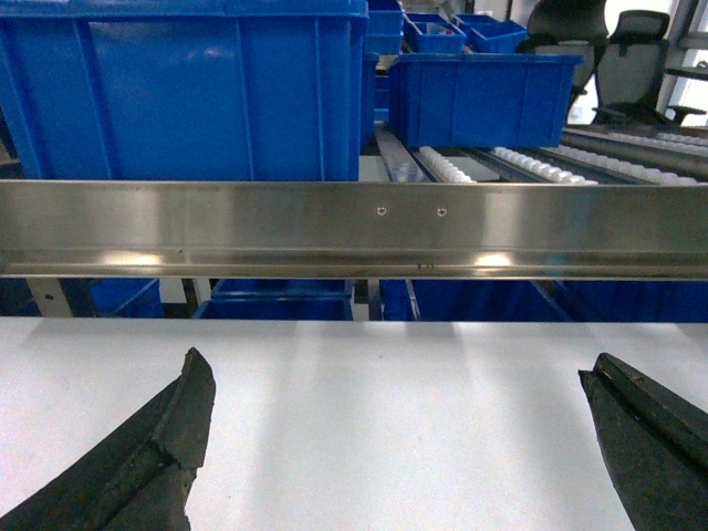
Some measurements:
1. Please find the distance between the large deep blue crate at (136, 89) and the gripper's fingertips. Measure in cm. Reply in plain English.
Distance from the fingertips to the large deep blue crate at (136, 89): 40.4 centimetres.
